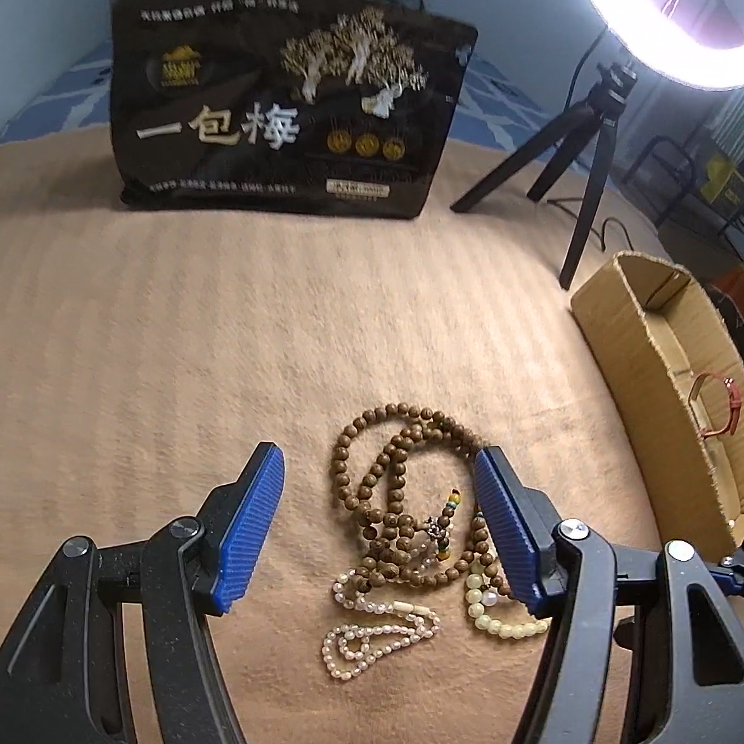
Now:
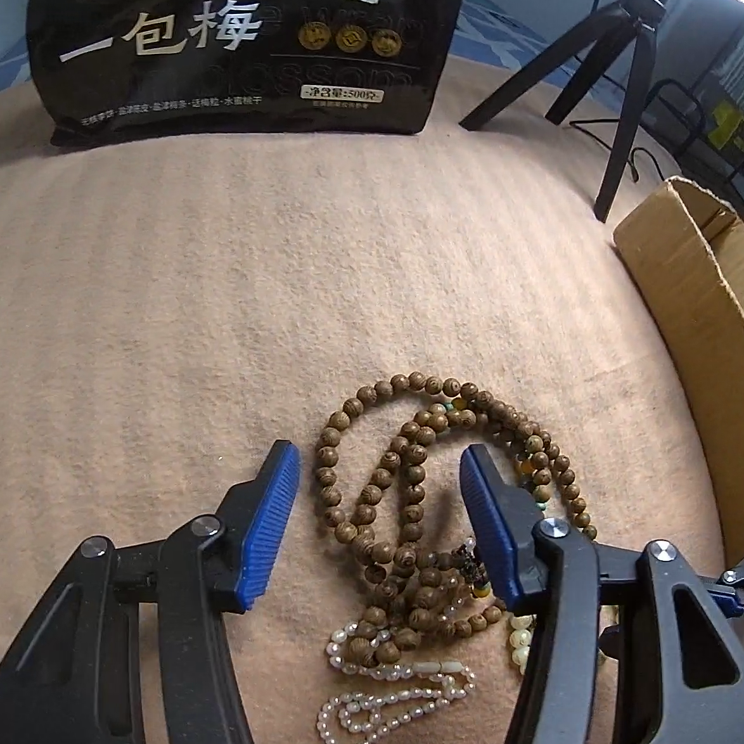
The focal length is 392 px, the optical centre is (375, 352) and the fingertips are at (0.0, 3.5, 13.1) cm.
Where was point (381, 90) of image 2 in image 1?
[387, 186]
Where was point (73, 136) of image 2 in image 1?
[139, 197]
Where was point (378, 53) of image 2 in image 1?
[387, 157]
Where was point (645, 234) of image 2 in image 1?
[594, 301]
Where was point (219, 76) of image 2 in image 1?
[264, 168]
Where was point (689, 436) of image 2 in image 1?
[627, 462]
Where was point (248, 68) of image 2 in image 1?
[287, 163]
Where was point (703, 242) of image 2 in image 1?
[636, 307]
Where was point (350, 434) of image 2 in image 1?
[357, 440]
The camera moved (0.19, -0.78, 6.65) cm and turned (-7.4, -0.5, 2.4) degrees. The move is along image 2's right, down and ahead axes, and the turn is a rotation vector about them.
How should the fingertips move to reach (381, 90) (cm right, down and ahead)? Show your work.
Match in image 1: (387, 186)
Lens distortion: too large to triangulate
Estimated depth ≈ 18.6 cm
Right of the camera ≈ 0.3 cm
Down from the camera ≈ -14.8 cm
Offset = (right, down, depth) − fingertips = (0.3, -14.8, 18.6) − (0.0, 3.5, 13.1) = (0.3, -18.3, 5.5) cm
Is that point where the fingertips would close? no
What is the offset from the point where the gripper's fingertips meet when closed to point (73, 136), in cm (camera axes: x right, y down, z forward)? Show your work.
Match in image 1: (139, 197)
Lens distortion: too large to triangulate
Estimated depth ≈ 14.8 cm
Right of the camera ≈ -17.5 cm
Down from the camera ≈ -12.4 cm
Offset = (right, down, depth) − fingertips = (-17.5, -12.4, 14.8) − (0.0, 3.5, 13.1) = (-17.5, -15.9, 1.7) cm
Is that point where the fingertips would close? no
